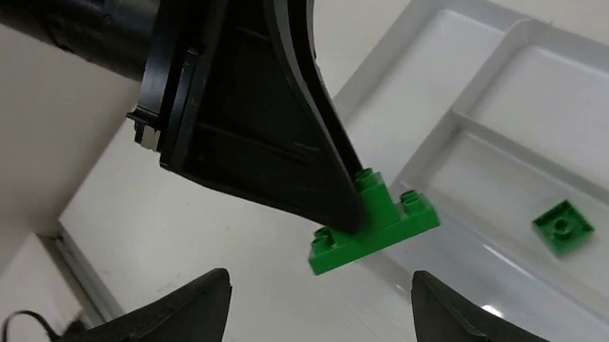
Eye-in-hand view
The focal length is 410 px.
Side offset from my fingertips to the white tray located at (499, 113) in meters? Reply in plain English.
Should be 0.157 m right.
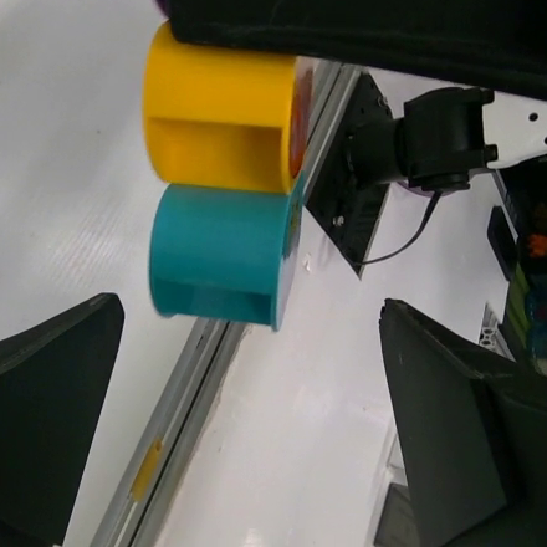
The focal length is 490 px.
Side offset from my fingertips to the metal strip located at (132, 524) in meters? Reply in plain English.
Should be 0.083 m left.
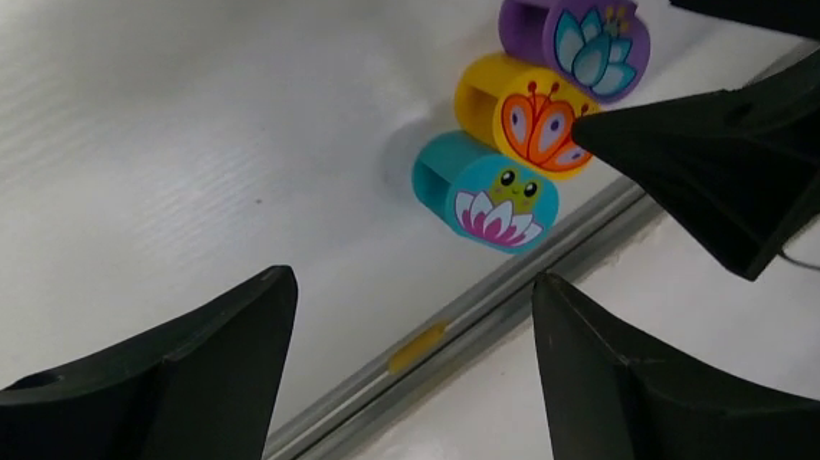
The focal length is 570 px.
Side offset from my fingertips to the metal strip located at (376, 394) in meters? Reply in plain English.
Should be 0.024 m left.
